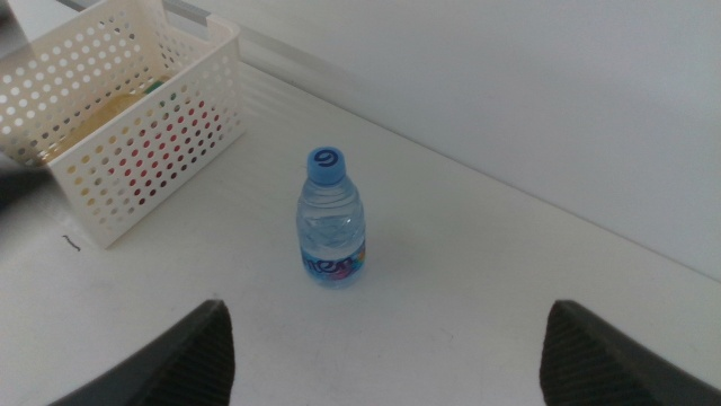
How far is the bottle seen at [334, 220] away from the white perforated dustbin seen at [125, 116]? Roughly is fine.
about 221 mm
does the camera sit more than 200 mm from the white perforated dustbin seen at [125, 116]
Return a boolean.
true
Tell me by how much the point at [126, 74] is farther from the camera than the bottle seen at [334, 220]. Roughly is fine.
about 226 mm
